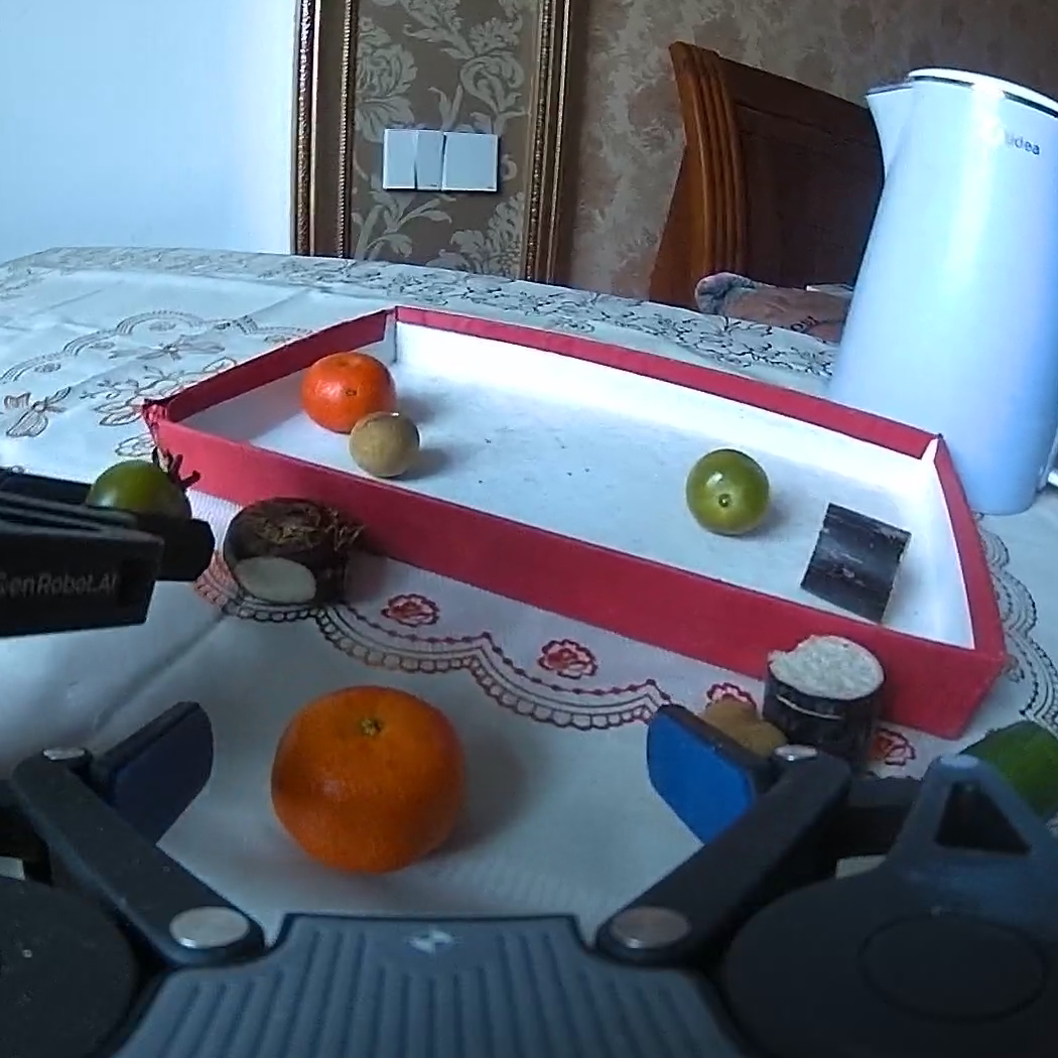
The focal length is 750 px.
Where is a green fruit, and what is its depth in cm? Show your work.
Location: (729, 490)
Edge pixels: (727, 449), (727, 534)
Size in the image = 534 - 449 = 85 px
Actual size ≈ 3.3 cm
Distance = focal length × actual size / size in the image = 750 × 3.3 / 85 = 29.1 cm
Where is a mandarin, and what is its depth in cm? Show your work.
Location: (370, 763)
Edge pixels: (271, 779), (464, 779)
Size in the image = 464 - 271 = 193 px
Actual size ≈ 4.1 cm
Distance = focal length × actual size / size in the image = 750 × 4.1 / 193 = 15.9 cm
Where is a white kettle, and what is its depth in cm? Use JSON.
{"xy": [968, 308], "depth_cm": 30.7}
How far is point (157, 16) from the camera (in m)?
0.84
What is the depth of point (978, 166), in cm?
27.7
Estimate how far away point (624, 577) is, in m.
0.22
